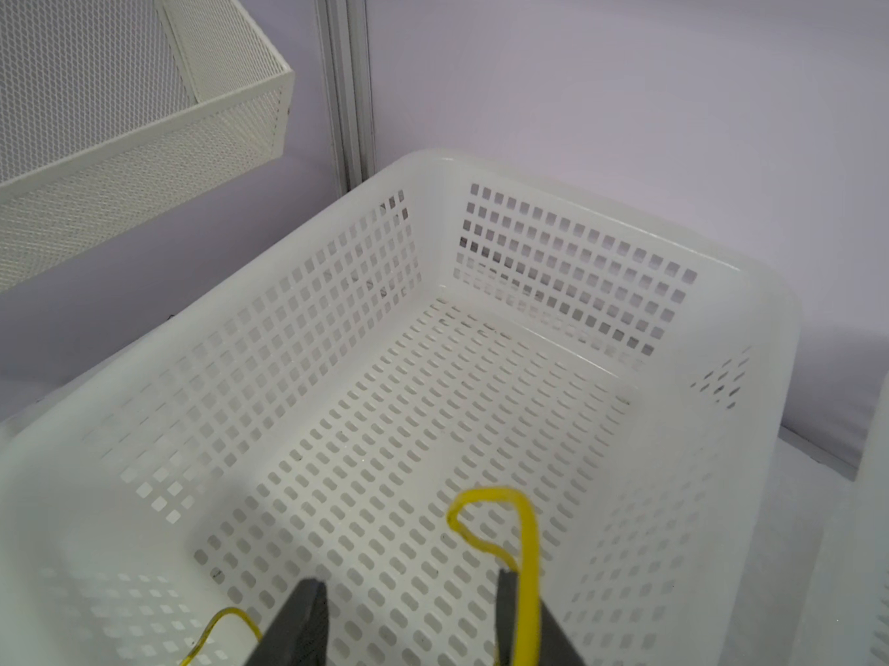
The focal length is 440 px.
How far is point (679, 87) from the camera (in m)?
0.265
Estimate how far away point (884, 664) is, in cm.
21.9
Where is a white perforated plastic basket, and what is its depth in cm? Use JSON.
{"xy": [482, 329], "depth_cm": 35.8}
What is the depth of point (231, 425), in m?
0.271
